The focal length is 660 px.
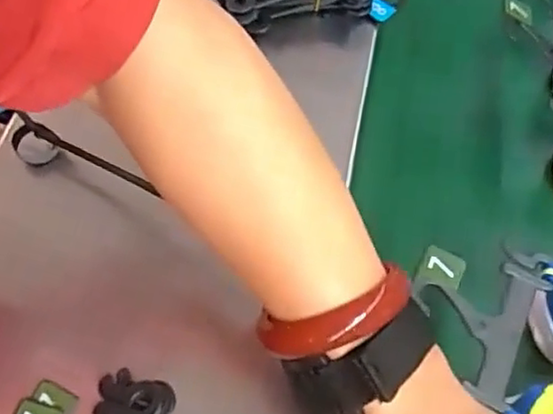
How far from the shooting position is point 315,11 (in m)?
0.503

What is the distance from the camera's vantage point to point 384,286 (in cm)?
28.4

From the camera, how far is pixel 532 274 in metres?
0.359

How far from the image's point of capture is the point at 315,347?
277mm

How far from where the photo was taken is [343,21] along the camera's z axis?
50.6 cm

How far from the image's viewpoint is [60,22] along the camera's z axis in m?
0.230

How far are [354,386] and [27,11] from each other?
190mm

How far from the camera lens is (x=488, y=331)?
34.4 cm

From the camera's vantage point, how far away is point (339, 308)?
0.899ft

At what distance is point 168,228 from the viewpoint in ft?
1.526

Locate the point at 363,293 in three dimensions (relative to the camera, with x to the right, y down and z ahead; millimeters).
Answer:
(36, 35, 277)

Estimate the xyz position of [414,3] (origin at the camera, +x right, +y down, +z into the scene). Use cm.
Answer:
(13.0, -19.0, 59.1)

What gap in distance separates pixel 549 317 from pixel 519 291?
0.037 meters

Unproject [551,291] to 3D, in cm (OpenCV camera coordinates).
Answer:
(15.3, 4.5, 36.9)
